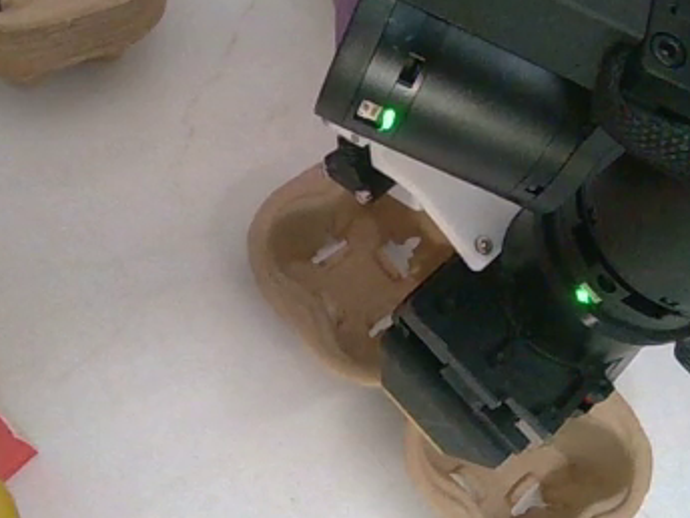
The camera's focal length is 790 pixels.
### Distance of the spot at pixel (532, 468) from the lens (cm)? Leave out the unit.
38.6

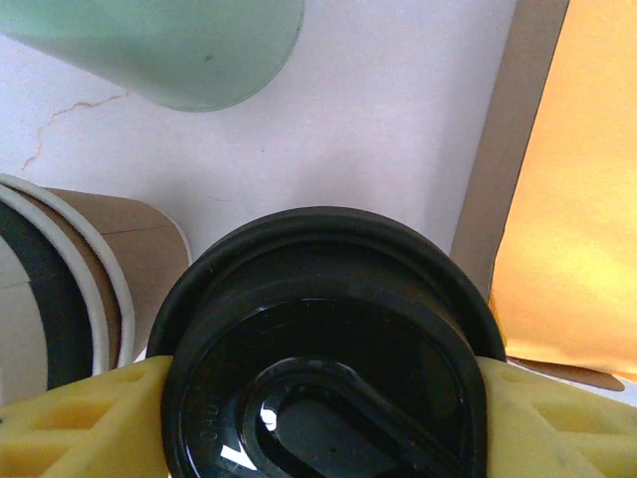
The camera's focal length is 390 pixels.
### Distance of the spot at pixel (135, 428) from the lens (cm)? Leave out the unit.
7.1

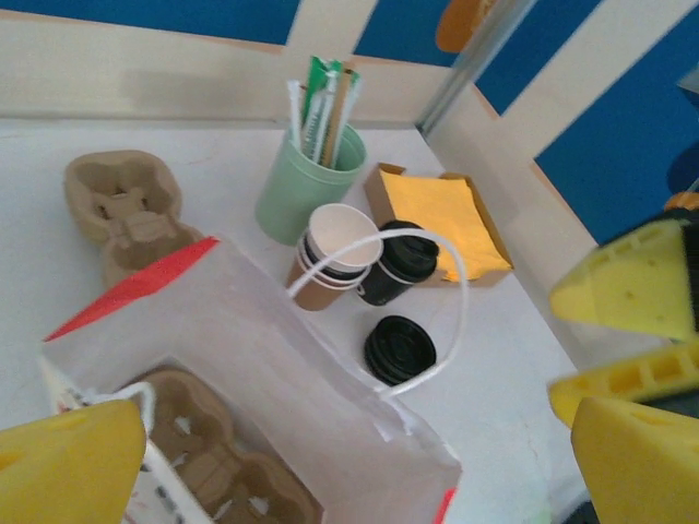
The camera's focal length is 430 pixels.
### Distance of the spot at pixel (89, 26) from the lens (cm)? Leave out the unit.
50.9

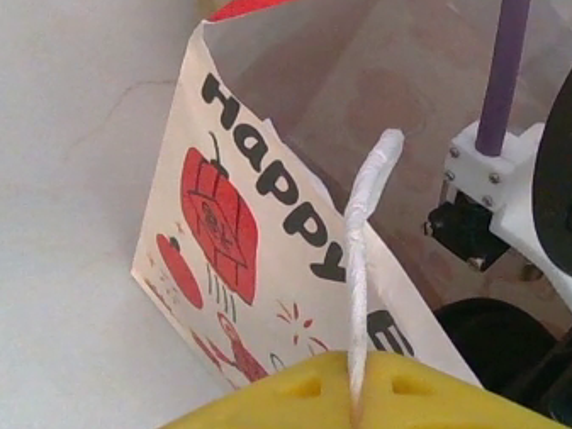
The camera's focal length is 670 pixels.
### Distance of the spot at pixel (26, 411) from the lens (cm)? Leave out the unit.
36.7

